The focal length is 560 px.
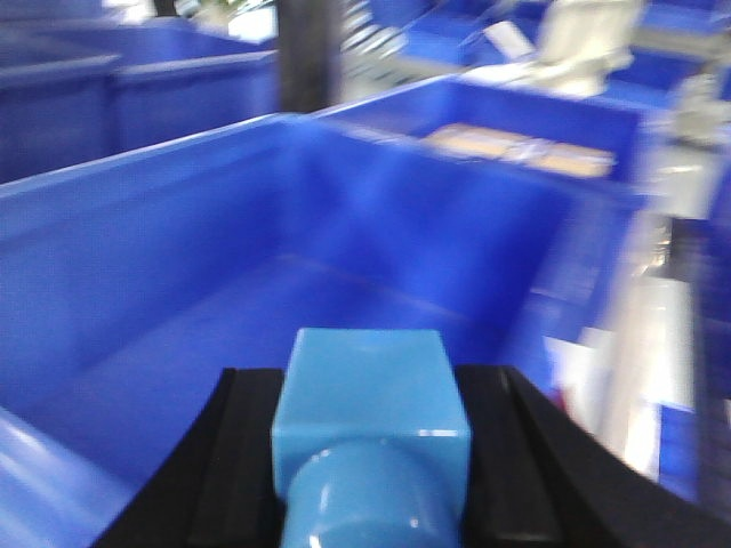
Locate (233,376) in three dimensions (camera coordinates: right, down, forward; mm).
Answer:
(-25, 23, 109)

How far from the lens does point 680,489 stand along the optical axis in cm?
44.3

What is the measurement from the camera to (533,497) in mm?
81

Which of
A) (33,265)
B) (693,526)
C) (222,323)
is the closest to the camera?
(693,526)

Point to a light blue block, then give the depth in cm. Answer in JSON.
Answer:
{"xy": [368, 401], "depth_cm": 9.3}

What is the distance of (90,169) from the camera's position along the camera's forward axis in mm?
388

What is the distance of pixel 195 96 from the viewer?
79.9 centimetres

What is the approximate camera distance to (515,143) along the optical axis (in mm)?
874

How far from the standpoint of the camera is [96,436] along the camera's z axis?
1.329ft

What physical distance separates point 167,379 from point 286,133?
0.869 ft

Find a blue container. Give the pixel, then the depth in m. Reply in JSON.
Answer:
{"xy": [171, 228], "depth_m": 0.470}

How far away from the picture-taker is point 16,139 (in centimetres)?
59.2

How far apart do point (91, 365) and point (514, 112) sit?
28.11 inches

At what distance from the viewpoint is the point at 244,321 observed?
52.4 centimetres

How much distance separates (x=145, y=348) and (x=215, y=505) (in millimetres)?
436

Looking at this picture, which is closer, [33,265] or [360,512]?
[360,512]

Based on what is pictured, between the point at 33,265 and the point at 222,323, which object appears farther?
the point at 222,323

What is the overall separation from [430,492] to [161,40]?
3.957ft

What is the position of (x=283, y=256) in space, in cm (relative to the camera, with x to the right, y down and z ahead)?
(-8.9, -0.2, 63.0)
